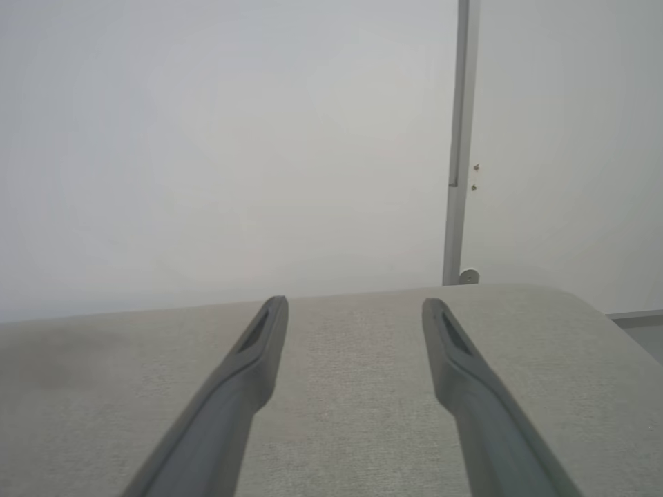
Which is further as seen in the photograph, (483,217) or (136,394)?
(483,217)

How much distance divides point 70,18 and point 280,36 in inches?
11.56

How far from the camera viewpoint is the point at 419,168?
1.866 ft

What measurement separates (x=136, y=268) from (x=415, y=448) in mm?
584

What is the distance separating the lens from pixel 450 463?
0.247 meters

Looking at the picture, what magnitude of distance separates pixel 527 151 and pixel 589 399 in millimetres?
447

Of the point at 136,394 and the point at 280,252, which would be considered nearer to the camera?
the point at 136,394

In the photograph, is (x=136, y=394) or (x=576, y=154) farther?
(x=576, y=154)

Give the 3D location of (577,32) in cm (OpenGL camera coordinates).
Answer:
(39.0, 34.6, -50.6)

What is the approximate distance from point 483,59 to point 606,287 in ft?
1.844

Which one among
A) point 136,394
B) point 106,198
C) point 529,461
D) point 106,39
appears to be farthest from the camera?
point 106,198

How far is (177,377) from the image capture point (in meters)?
0.353

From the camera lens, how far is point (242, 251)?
0.631 metres

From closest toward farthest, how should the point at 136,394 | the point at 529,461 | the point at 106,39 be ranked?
the point at 529,461 < the point at 136,394 < the point at 106,39

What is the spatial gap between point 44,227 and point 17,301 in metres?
0.189

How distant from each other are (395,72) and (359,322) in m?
0.372

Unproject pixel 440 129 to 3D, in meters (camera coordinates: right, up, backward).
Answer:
(0.176, 0.193, -0.542)

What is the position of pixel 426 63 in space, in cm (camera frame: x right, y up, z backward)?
(14.3, 27.9, -50.1)

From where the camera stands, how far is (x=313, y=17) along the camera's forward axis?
47.6 centimetres

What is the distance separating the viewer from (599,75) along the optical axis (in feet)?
1.752

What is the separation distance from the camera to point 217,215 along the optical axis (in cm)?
60.1

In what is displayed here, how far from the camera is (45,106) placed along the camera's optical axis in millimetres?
523

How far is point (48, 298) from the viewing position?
0.670m
